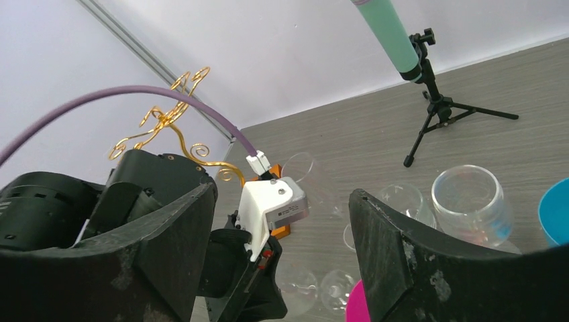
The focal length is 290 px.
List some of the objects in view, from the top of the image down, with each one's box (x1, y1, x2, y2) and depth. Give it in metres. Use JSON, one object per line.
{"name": "black tripod", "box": [403, 28, 519, 167], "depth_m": 0.501}
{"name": "clear glass cup", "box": [431, 165, 513, 248], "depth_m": 0.300}
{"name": "clear glass cup", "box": [377, 183, 437, 229], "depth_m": 0.392}
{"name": "clear glass cup", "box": [275, 262, 318, 317], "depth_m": 0.370}
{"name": "clear glass cup", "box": [320, 270, 357, 315], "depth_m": 0.487}

